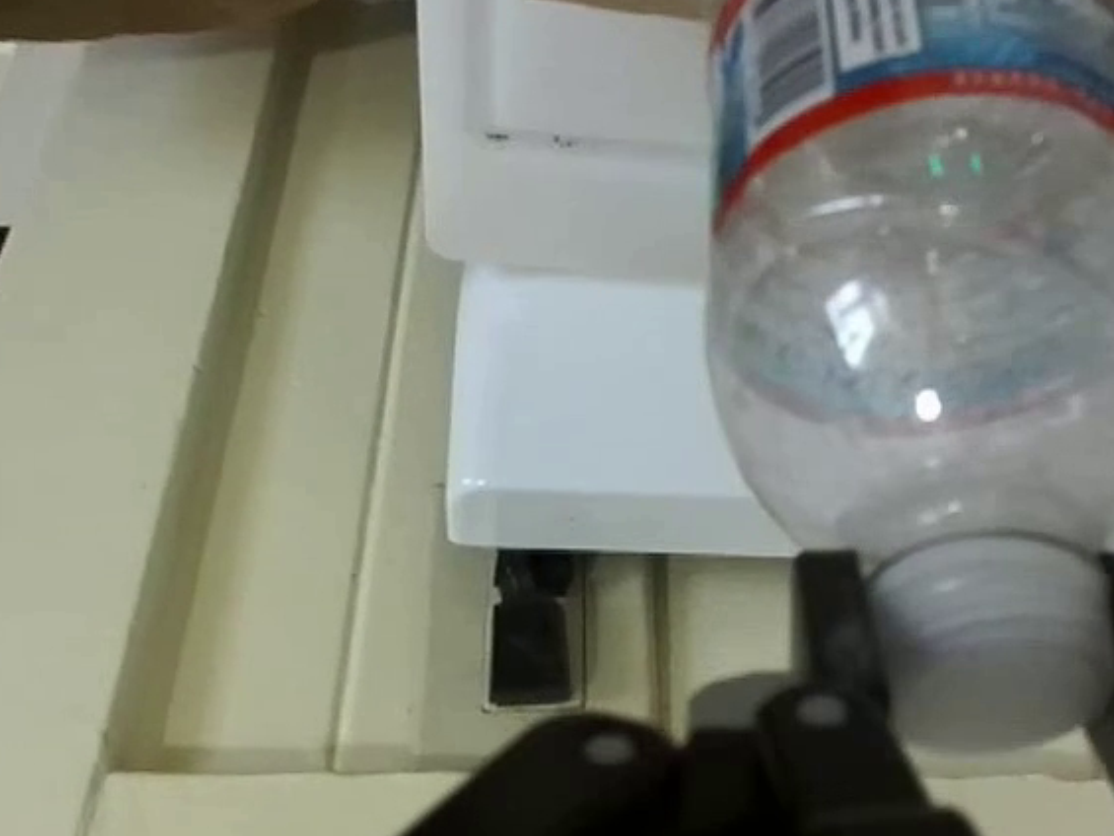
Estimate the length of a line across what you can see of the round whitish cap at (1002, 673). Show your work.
Actual size ~ 2.4 cm
Opposite edges: (977, 536), (1016, 748)
Size in the image = sqrt((1016 - 977)**2 + (748 - 536)**2) = 216 px
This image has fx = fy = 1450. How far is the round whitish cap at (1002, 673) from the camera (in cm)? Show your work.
Distance from the camera = focal length * actual size / size in the image = 1450 * 2.4 / 216 = 16.1 cm
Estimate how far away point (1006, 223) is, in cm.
16.8
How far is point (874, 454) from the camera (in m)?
0.17
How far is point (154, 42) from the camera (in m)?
0.67
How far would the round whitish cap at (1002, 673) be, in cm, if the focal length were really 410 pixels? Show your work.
Distance from the camera = focal length * actual size / size in the image = 410 * 2.4 / 216 = 4.6 cm
